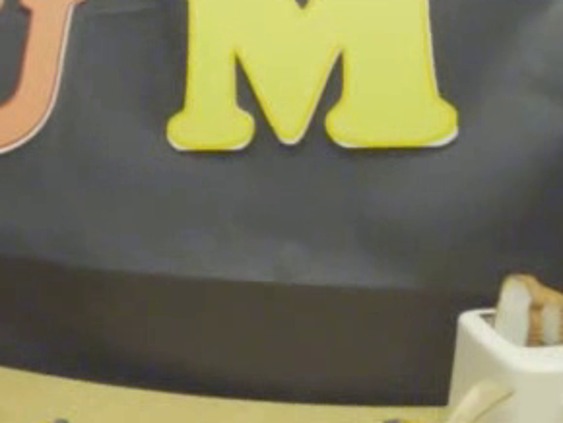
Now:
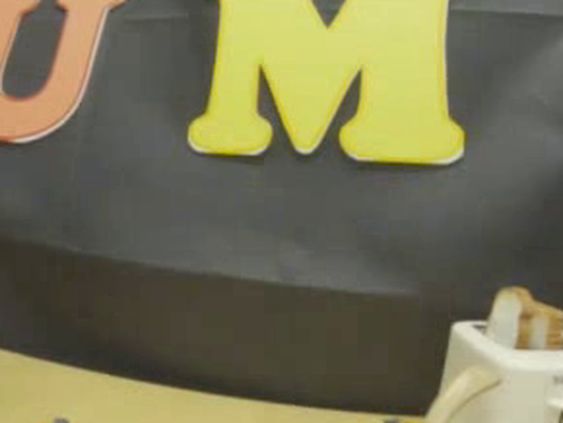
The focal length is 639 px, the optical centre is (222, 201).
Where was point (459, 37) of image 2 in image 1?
[443, 10]
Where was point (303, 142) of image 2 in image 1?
[288, 132]
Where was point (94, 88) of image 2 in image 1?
[66, 90]
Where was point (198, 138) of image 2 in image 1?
[178, 135]
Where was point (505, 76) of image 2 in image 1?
[495, 48]
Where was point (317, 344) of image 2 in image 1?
[321, 341]
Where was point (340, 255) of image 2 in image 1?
[337, 248]
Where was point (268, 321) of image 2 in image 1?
[269, 320]
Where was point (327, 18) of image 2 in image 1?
out of view
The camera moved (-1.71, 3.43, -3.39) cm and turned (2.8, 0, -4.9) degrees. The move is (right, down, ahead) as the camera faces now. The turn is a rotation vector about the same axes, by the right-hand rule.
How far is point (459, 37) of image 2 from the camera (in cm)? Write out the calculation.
Match in image 1: (443, 10)
Lens distortion: too large to triangulate
Depth ≈ 70.9 cm
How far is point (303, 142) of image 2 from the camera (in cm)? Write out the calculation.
Match in image 1: (288, 132)
Lens distortion: too large to triangulate
Depth ≈ 77.2 cm
